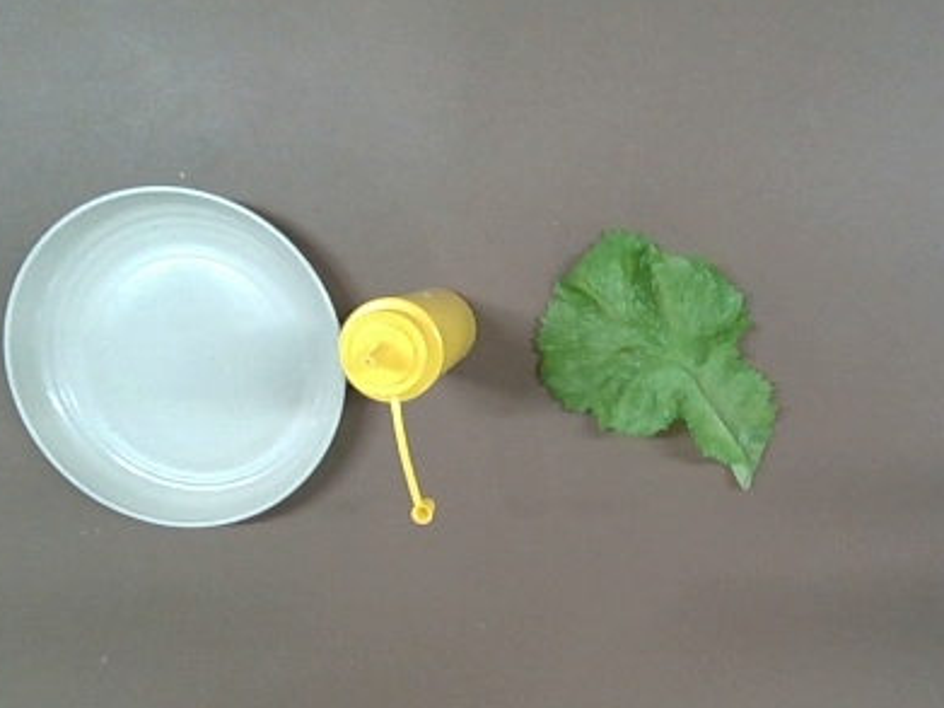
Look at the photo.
Operator: The leaf — depth? Reply in plain English.
Robot: 0.550 meters or so.
Operator: Tell me how wide the leaf is. Reply in plain English.
Robot: About 0.142 meters, judging by the image.
Operator: How far off is the yellow bottle from whoever took this picture? Reply in plain English.
Robot: Maybe 0.409 meters.
